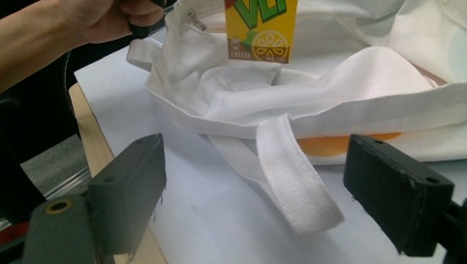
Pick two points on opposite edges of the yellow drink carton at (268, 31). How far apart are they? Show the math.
Actual span ≈ 6.2 cm
Edge pixels: (227, 31), (293, 31)
Apparent span = 293 − 227 = 66 px
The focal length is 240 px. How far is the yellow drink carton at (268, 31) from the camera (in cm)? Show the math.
Distance = focal length × actual span ÷ apparent span = 240 × 6.2 ÷ 66 = 22.5 cm
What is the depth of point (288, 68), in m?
0.297
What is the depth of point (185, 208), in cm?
20.0
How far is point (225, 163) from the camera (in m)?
0.223
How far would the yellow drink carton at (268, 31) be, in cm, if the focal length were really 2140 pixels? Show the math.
Distance = focal length × actual span ÷ apparent span = 2140 × 6.2 ÷ 66 = 201.0 cm
